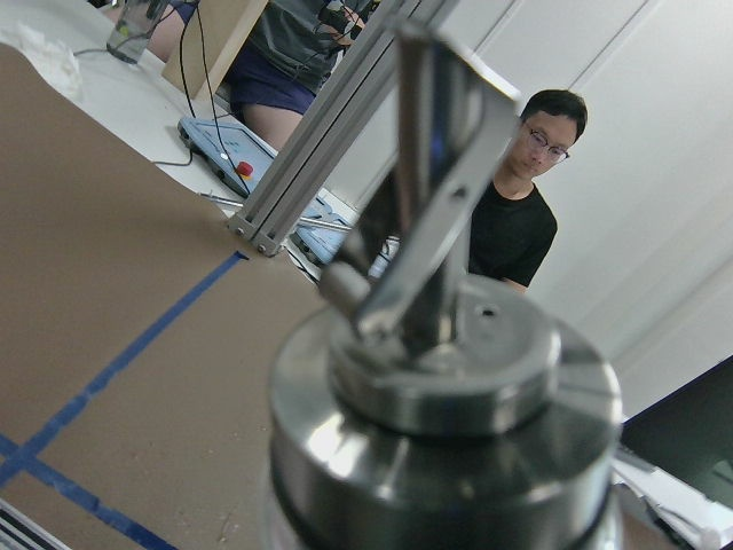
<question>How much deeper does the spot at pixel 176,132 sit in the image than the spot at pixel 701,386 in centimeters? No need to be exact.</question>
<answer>26 centimeters.</answer>
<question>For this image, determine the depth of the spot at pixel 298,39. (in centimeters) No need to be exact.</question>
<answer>152 centimeters.</answer>
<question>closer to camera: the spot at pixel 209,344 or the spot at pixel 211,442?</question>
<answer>The spot at pixel 211,442.</answer>
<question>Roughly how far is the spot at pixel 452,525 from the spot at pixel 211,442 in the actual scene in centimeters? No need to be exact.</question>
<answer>30 centimeters.</answer>
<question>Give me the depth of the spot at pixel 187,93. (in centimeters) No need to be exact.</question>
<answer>114 centimeters.</answer>
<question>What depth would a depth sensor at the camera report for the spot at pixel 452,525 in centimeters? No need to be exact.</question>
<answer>13 centimeters.</answer>
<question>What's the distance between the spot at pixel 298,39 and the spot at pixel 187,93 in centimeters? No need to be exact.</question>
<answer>51 centimeters.</answer>
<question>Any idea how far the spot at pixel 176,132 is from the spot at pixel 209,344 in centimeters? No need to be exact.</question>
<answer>69 centimeters.</answer>
